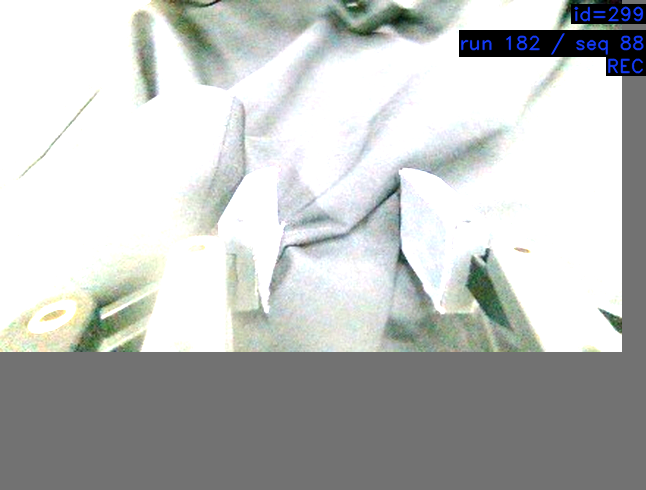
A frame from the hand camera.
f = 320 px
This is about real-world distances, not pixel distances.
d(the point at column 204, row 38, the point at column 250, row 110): 0.056 m
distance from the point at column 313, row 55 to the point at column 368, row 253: 0.112 m
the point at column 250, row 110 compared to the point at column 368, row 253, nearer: the point at column 368, row 253
